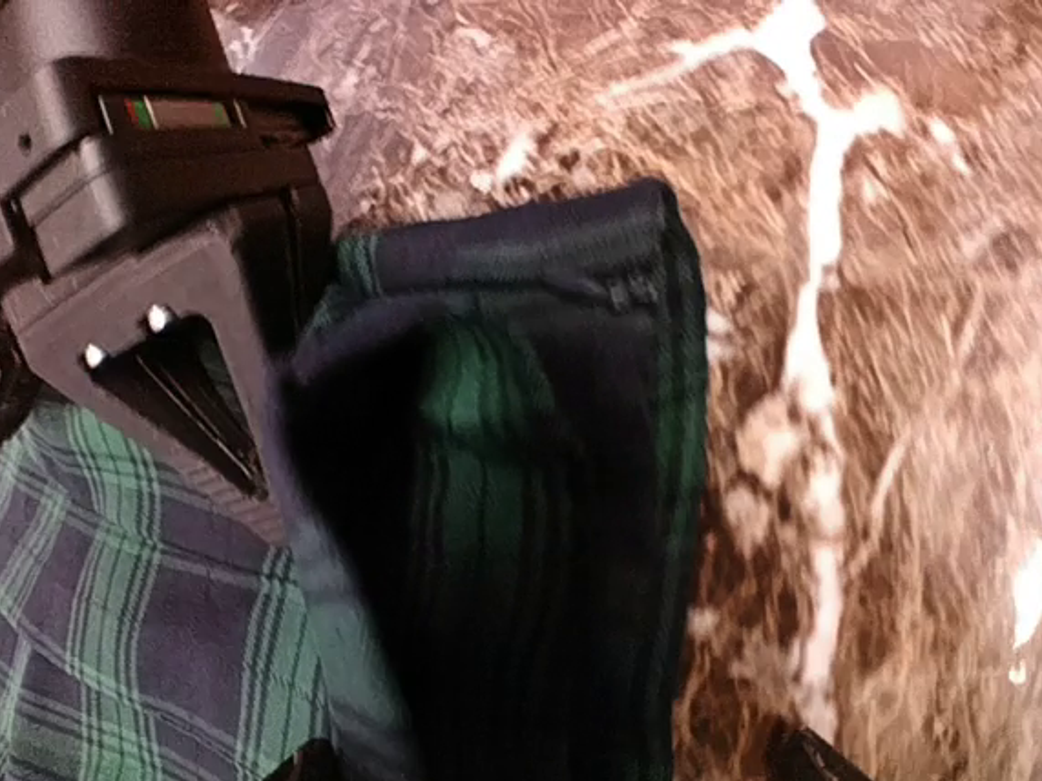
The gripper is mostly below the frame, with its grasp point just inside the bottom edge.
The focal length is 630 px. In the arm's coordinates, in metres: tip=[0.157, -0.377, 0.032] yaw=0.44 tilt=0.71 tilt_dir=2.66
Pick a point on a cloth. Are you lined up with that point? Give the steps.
Cloth: at (486, 427)
Where the gripper would land if lowered vertically: (599, 743)
Offset right in the image ≈ -0.015 m
Offset up in the image ≈ 0.058 m
Image right, in the arm's axes = (cos(yaw), sin(yaw)) = (cos(0.44), sin(0.44)) = (0.905, 0.426)
Image up, in the arm's axes = (-sin(yaw), cos(yaw)) = (-0.426, 0.905)
Move = offset right × image right + offset up × image up = -0.015 × (0.905, 0.426) + 0.058 × (-0.426, 0.905) = (-0.038, 0.046) m
Goal = tip + move = (0.157, -0.377) + (-0.038, 0.046) = (0.119, -0.331) m
Distance to move = √((-0.038)² + 0.046²) = 0.060 m
Lined up (within 0.02 m)? 0.060 ≥ 0.02, so no
